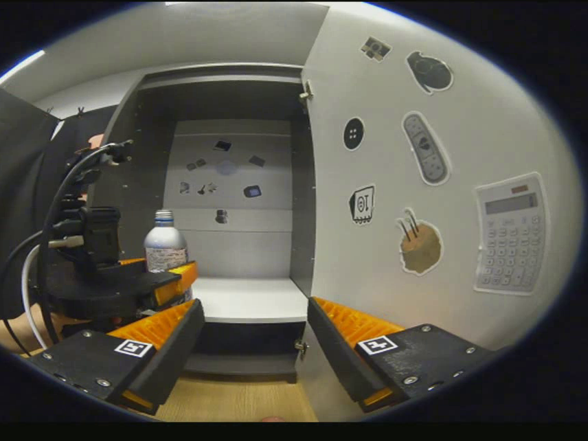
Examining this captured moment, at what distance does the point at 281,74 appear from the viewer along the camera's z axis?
18.2cm

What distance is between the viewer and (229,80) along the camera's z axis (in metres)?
0.17

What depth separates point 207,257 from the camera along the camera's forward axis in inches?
10.39

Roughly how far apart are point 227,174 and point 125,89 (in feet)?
2.95

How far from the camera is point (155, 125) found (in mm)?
198

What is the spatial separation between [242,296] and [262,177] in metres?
0.17

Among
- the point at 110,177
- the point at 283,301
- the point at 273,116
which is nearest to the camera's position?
the point at 110,177

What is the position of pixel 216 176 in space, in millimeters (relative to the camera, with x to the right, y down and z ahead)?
(-101, -67, 272)

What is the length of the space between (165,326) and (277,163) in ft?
0.85

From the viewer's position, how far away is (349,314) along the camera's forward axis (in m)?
0.10

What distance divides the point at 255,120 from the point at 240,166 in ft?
0.28

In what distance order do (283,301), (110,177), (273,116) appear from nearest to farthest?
(110,177), (283,301), (273,116)

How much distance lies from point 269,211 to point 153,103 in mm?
214

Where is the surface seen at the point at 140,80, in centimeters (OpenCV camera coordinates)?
(-14.9, -16.9, 13.9)

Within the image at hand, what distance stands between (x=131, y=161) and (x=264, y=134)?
18.6 cm

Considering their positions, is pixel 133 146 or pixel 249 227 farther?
pixel 249 227

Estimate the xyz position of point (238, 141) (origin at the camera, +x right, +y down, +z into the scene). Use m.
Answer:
(-0.074, -0.125, 0.280)

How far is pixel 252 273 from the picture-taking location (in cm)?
27.6

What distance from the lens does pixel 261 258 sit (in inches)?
10.93

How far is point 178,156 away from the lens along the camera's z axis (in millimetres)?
261

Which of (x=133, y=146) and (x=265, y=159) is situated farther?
(x=265, y=159)

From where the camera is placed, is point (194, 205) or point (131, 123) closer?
point (131, 123)

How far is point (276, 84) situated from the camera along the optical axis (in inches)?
7.38
